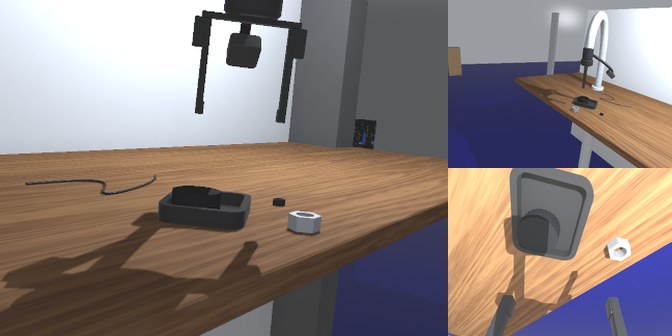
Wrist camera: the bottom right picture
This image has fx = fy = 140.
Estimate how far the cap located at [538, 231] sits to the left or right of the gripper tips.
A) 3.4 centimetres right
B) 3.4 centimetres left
B
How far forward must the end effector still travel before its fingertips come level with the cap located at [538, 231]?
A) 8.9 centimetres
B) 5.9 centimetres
A
